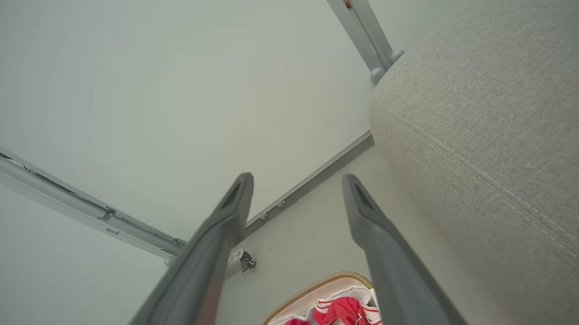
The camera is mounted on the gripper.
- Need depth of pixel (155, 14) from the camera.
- roughly 50.3 centimeters
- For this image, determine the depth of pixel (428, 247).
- roughly 49.6 centimeters
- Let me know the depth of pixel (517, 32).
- roughly 21.0 centimeters
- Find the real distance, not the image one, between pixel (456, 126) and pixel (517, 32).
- roughly 11.3 centimeters
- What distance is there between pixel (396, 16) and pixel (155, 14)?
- roughly 59.8 centimeters
